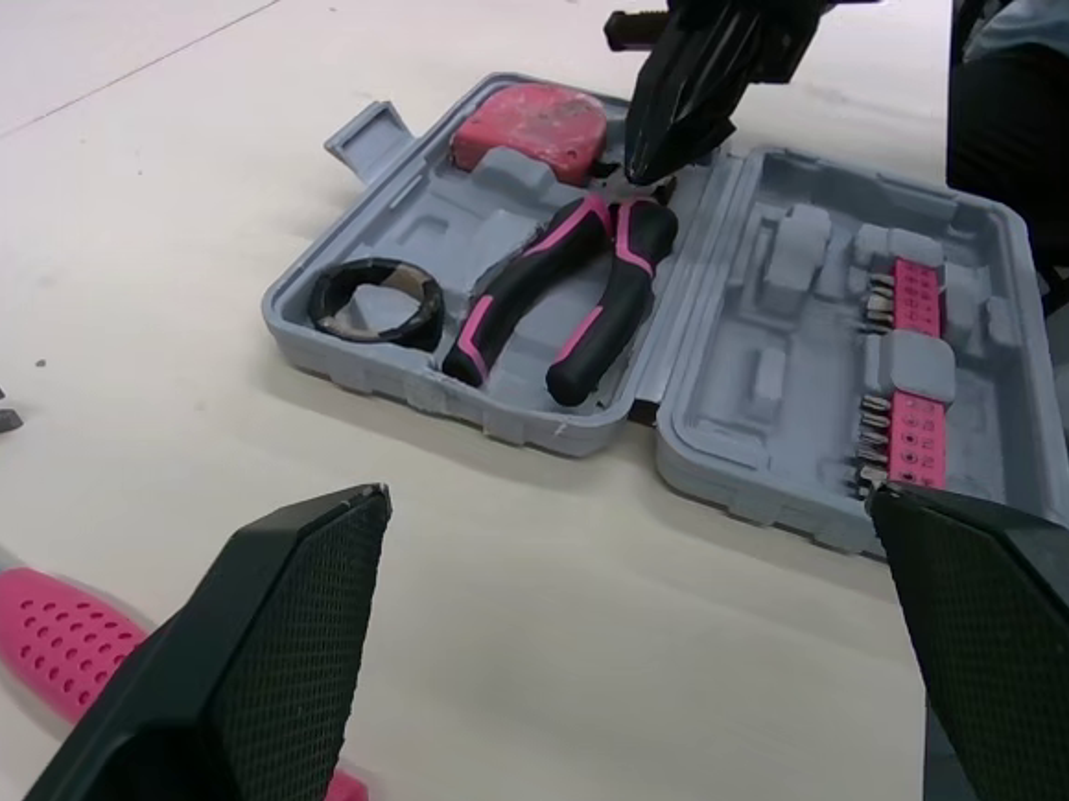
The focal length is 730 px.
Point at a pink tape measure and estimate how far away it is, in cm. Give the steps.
Pixel: (520, 124)
Edge pixels: (465, 120), (605, 140)
Size in pixels = sqrt((605 - 465)^2 + (140 - 120)^2) = 141 px
Physical size: about 6.2 cm
Distance from the camera = focal length * physical size / size in pixels = 730 * 6.2 / 141 = 32.1 cm
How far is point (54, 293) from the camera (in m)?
0.25
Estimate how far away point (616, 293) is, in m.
0.24
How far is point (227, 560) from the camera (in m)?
0.07
